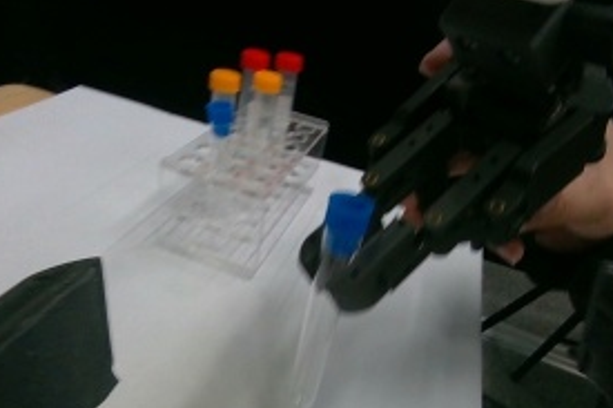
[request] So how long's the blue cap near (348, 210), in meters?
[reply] 0.023 meters, roughly.
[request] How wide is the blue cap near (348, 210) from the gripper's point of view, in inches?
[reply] roughly 0.6 inches
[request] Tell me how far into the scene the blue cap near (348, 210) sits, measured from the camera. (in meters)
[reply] The camera is 0.179 meters from the blue cap near (348, 210).
